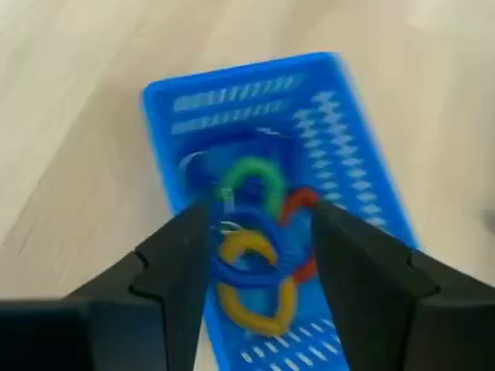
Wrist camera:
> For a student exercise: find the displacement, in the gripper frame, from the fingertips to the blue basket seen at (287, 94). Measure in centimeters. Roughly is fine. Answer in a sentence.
Travel 2cm to the right, 1cm up and 13cm forward.
